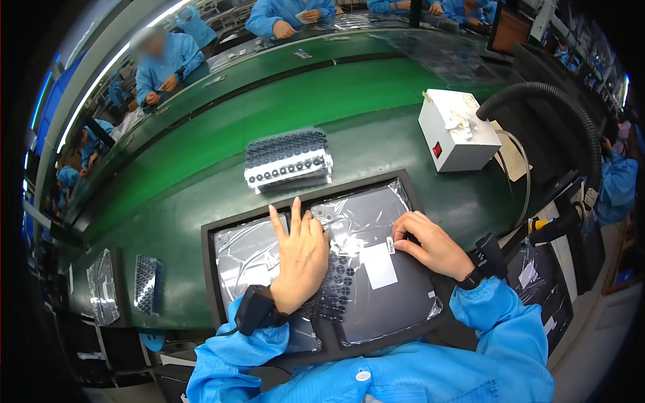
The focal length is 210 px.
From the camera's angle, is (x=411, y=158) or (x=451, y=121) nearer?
(x=451, y=121)

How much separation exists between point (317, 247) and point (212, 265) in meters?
0.23

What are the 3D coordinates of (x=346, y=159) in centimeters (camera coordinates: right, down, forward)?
(1.9, -9.7, 43.8)

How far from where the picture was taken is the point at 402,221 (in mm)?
309

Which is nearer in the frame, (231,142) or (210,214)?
(210,214)

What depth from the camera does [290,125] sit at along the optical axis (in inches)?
19.56

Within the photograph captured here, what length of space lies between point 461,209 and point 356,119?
12.66 inches

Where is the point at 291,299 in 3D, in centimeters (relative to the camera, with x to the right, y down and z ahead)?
(-6.2, 12.8, 25.3)

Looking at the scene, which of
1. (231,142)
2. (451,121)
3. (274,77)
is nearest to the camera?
(451,121)

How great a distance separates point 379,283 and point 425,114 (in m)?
0.37

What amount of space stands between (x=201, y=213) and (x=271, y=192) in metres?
0.19

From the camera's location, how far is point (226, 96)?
1.958 ft

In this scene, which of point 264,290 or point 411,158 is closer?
point 264,290

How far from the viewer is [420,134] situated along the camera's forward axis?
1.446ft

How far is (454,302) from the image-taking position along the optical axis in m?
0.28

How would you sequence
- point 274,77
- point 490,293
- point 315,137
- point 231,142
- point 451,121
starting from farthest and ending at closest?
1. point 274,77
2. point 231,142
3. point 315,137
4. point 451,121
5. point 490,293

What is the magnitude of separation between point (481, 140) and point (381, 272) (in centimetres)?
30.6

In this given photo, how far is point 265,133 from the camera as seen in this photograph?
501 millimetres

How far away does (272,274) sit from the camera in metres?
0.34

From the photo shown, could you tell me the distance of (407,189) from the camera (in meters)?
0.36

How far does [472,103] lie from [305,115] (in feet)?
1.37

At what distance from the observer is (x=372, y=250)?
341 millimetres

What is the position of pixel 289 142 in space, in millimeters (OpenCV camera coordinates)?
(-97, -127, 401)
